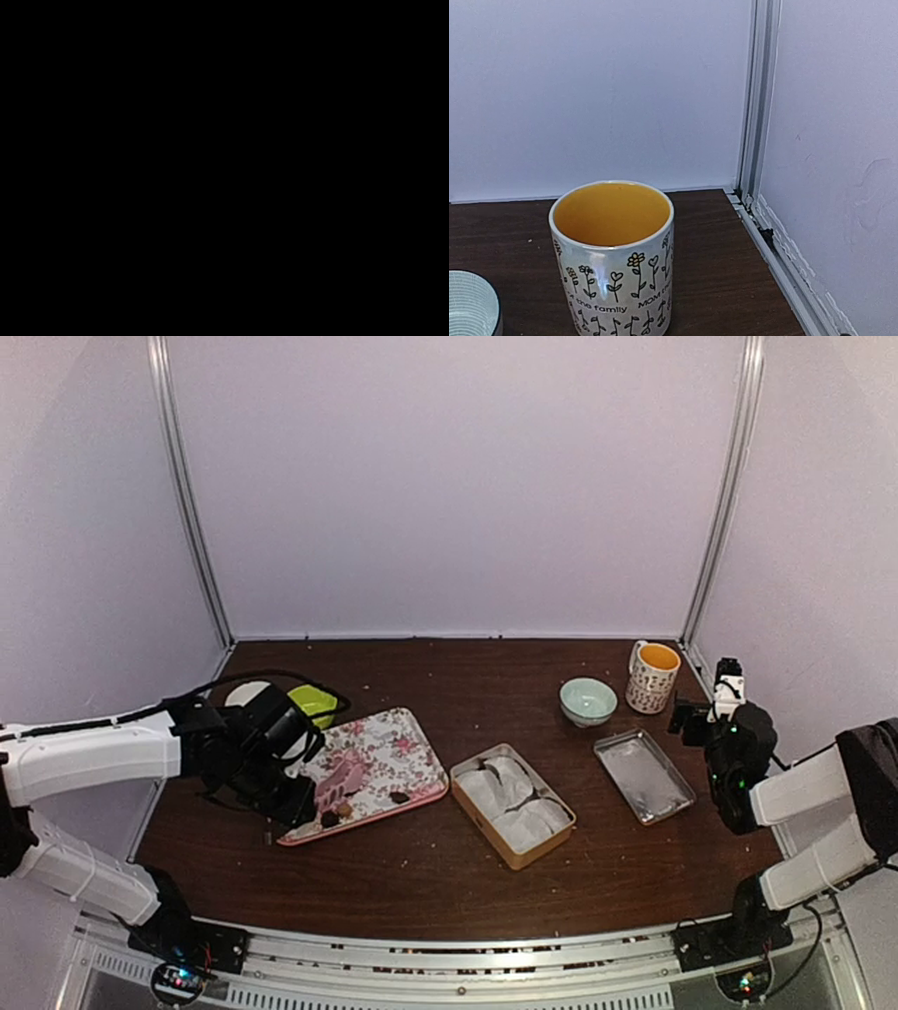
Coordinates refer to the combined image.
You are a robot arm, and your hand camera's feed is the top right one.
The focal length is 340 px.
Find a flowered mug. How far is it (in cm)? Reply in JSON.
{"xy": [614, 264], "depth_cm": 20.3}
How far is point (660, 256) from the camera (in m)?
0.22
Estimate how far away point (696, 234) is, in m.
0.41
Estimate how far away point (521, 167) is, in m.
0.47
